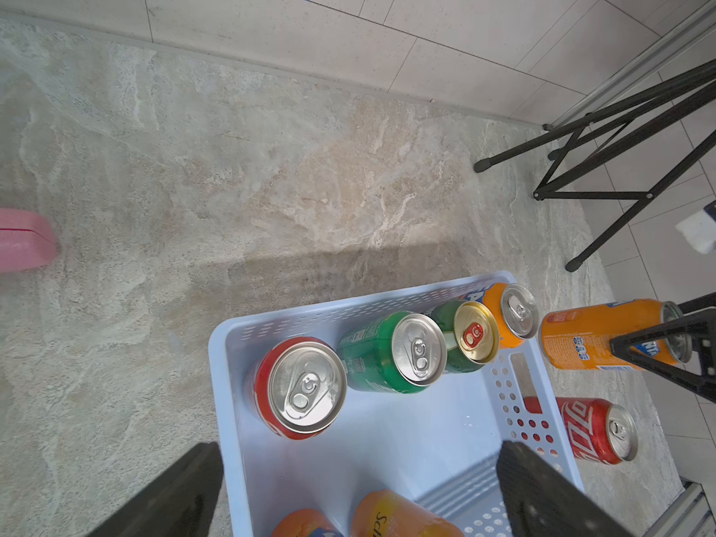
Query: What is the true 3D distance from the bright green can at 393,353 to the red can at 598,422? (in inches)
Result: 10.2 in
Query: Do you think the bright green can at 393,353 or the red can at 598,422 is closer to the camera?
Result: the bright green can
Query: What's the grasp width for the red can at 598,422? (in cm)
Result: 7.2 cm
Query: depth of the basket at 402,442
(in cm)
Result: 32.7 cm
